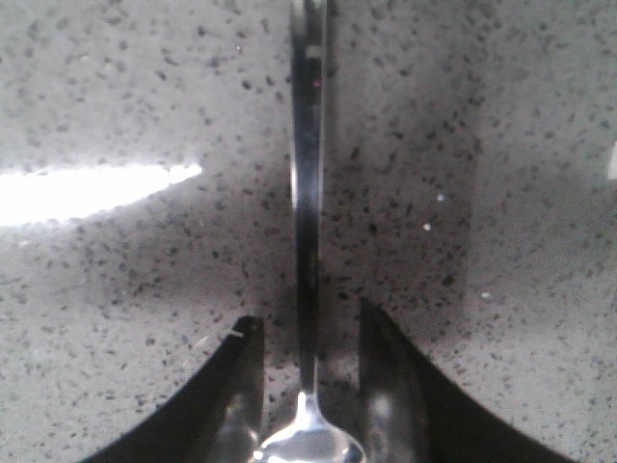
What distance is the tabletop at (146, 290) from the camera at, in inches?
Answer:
approximately 4.9in
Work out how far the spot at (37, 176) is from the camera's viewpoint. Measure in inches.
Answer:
approximately 4.4in
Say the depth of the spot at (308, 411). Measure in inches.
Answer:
approximately 5.2in
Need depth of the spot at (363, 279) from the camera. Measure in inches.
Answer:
approximately 5.1in
